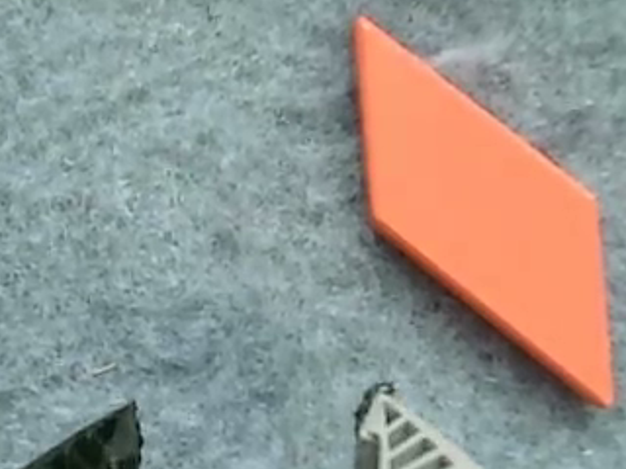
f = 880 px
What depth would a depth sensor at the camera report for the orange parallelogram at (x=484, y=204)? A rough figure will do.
15 cm
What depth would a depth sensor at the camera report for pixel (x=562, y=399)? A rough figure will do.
15 cm
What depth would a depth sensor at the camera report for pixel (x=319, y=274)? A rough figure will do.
15 cm
